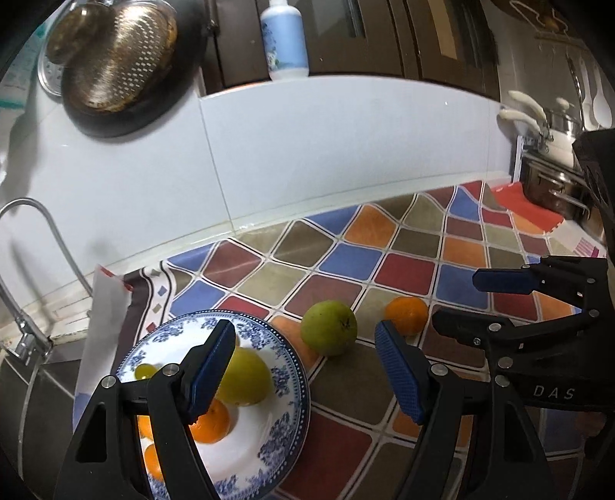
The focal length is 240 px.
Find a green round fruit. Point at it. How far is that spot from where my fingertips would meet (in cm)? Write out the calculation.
Where the fingertips would meet: at (304, 322), depth ≈ 13.1 cm
Green round fruit: at (328, 332), depth ≈ 18.1 cm
Ahead = object depth - fingertip depth = 18.1 - 13.1 = 5.0 cm
Right of the fingertips ≈ 1.9 cm
Down from the fingertips ≈ 2.2 cm
Straight-line distance = sqrt(ahead^2 + right^2 + down^2) = sqrt(5.0^2 + 1.9^2 + 2.2^2) = 5.8 cm
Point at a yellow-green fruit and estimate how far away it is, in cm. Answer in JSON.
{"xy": [250, 377], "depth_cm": 15.5}
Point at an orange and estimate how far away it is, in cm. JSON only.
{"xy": [407, 315], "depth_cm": 18.7}
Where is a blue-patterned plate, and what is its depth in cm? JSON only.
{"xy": [284, 404], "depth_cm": 15.9}
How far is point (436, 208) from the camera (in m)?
0.372
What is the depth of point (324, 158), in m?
0.326
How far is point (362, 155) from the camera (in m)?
0.338
